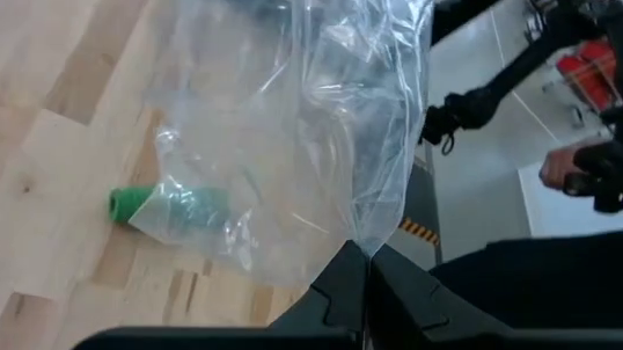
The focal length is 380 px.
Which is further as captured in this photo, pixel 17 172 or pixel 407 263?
pixel 17 172

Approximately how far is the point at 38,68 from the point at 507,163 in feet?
12.575

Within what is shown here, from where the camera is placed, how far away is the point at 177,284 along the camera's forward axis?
0.420 m

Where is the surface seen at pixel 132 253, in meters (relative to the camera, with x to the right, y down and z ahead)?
(-0.189, 0.083, 0.402)

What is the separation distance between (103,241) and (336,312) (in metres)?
0.394

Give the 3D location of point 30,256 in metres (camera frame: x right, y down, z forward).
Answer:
(-0.254, 0.074, 0.347)

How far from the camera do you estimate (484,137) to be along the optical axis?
341.4 centimetres

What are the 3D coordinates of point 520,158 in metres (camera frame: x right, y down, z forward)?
(2.203, -0.177, 3.830)

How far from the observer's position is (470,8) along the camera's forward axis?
0.625 m

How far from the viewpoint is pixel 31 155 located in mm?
378

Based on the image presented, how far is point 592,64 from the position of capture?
468.8cm

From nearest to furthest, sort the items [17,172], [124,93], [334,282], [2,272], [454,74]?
[334,282] < [2,272] < [17,172] < [124,93] < [454,74]

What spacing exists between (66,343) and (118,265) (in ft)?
0.262

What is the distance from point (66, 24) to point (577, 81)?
19.489 feet

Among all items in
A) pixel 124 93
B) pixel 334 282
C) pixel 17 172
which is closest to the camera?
pixel 334 282

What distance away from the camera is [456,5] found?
629mm

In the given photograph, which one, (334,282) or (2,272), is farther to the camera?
(2,272)

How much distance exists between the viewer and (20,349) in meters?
0.319

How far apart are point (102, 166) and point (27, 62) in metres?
0.129

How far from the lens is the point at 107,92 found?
450mm

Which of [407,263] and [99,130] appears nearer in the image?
[407,263]

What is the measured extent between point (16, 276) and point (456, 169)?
9.399 feet

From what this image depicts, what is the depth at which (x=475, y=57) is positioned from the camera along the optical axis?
12.796 feet
